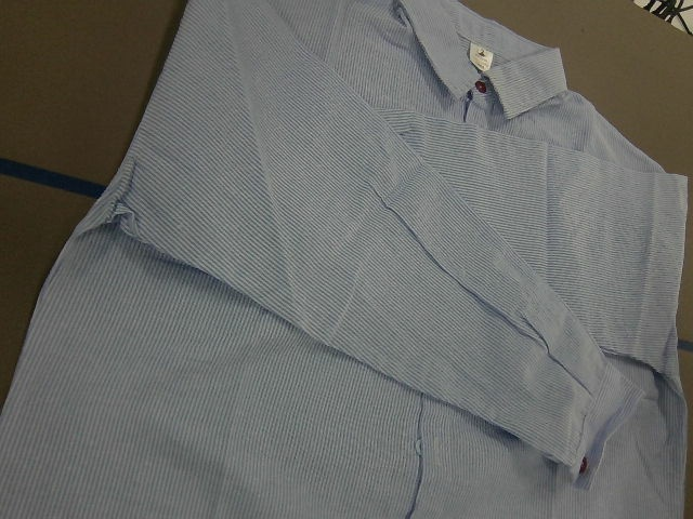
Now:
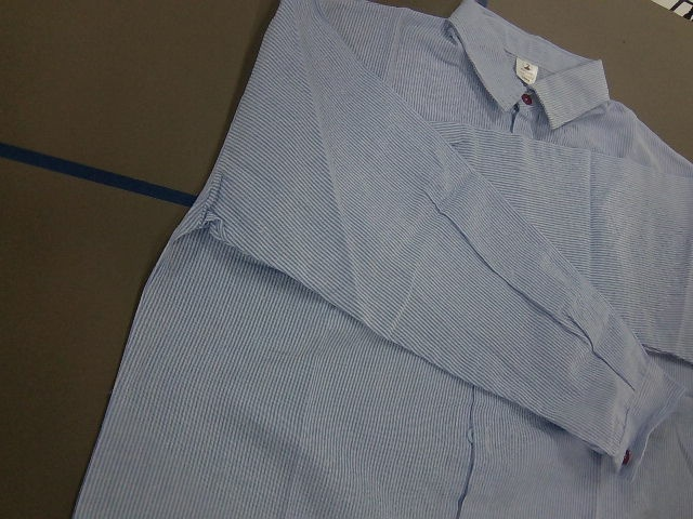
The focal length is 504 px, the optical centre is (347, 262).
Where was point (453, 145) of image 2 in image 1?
[400, 134]
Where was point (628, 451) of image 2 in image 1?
[585, 459]
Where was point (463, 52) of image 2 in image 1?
[413, 34]
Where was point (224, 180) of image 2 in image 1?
[138, 167]
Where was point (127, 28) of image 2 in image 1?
out of view
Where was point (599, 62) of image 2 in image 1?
[556, 50]
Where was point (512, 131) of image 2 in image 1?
[465, 120]
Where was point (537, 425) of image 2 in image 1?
[490, 434]
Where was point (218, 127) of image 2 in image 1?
[135, 109]
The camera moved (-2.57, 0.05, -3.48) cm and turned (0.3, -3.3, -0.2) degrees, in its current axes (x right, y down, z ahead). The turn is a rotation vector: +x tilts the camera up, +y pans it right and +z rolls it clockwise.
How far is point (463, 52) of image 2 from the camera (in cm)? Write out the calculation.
Match in image 1: (413, 34)
Lens distortion: small
Corrected for the turn = (413, 34) rotated by (-0.3, 3.3, 0.2) degrees = (443, 35)
Parallax in x = 443 - 463 = -20 px
Pixels from centre = 443 - 347 = 96 px
Depth = (focal length · move right - pixels from centre · move ahead) / parallax = (504 · (-2.57) - 96 · (-3.48)) / (-20) = (-1295.28 - (-334.08)) / (-20) = -961.2 / (-20) = 48.1 cm
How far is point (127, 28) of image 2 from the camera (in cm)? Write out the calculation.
Match in image 1: out of view, so can't triangulate
Estimated depth ≈ 38.3 cm
